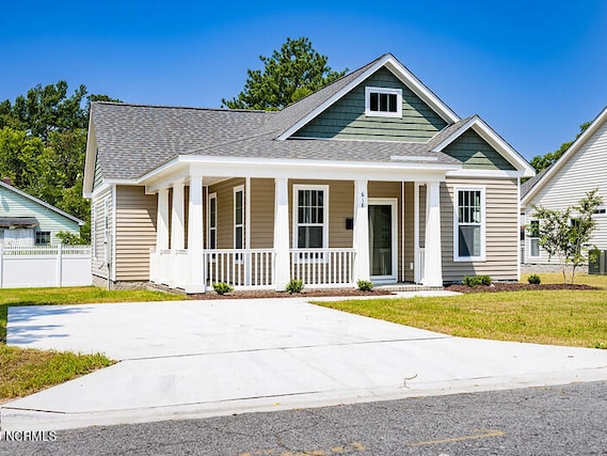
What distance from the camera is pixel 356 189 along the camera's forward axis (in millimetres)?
17876

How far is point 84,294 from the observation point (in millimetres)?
18824

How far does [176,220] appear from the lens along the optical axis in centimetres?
1826

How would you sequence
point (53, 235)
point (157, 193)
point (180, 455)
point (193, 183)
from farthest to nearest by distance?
point (53, 235) > point (157, 193) > point (193, 183) > point (180, 455)

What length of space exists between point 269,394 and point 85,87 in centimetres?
7084

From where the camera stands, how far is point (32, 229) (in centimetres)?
4027

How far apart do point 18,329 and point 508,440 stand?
8146mm

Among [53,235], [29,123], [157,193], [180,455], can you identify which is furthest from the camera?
[29,123]

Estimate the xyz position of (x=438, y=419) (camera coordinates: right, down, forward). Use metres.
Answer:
(1.15, 1.62, 6.06)

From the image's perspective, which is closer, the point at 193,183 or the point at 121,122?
the point at 193,183

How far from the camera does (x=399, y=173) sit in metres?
18.1

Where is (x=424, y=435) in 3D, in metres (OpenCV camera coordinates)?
(0.94, 1.61, 5.55)

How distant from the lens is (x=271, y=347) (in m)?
9.37

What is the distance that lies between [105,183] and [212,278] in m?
4.17

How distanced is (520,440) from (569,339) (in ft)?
17.0

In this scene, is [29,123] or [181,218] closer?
[181,218]

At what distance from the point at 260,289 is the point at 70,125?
195ft

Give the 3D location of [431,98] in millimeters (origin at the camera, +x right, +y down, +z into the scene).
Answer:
(3674, -3704, 20518)

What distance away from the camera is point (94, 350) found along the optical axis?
9.03 metres

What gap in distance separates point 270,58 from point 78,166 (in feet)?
57.1

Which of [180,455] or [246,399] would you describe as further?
[246,399]

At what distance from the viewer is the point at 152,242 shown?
2154 centimetres

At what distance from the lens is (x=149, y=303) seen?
1539 centimetres
